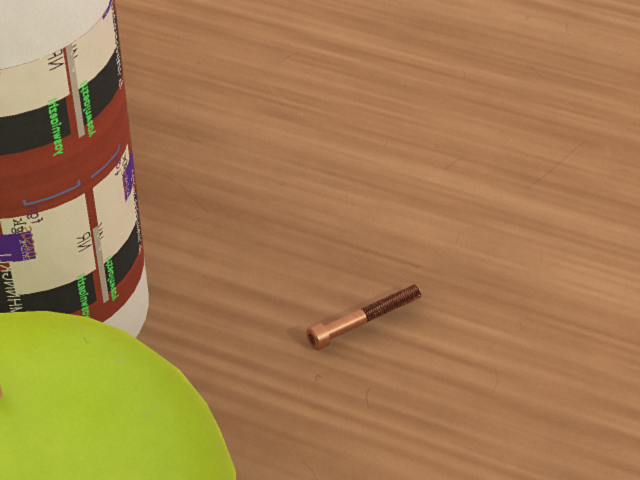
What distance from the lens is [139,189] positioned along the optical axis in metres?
0.381

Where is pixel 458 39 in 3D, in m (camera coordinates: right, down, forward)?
(0.045, -0.065, 0.435)

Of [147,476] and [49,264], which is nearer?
[147,476]

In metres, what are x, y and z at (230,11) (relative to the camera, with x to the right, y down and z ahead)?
(-0.030, -0.075, 0.446)

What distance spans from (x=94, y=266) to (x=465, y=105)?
0.479ft

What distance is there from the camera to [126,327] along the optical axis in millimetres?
334

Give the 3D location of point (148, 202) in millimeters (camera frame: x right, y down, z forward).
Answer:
(-48, -10, 377)

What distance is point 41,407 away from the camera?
0.753 feet

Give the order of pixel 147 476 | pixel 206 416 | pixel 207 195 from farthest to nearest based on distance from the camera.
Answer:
pixel 207 195, pixel 206 416, pixel 147 476

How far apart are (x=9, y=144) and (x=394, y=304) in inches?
4.43

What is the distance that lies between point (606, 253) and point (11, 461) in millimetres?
193

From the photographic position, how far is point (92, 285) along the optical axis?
0.314m

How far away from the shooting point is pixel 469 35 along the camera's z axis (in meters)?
0.437

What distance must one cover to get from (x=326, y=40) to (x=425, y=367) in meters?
0.140

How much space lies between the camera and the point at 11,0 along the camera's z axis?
255mm

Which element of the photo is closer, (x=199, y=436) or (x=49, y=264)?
(x=199, y=436)

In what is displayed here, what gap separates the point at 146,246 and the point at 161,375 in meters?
0.120

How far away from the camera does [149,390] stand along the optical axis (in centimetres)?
24.1

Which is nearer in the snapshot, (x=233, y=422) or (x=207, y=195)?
(x=233, y=422)

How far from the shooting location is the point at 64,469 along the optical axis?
0.733 ft

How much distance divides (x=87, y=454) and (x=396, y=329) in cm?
13.2

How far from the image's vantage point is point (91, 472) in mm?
225

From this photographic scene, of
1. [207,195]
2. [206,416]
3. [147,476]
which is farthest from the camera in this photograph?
[207,195]
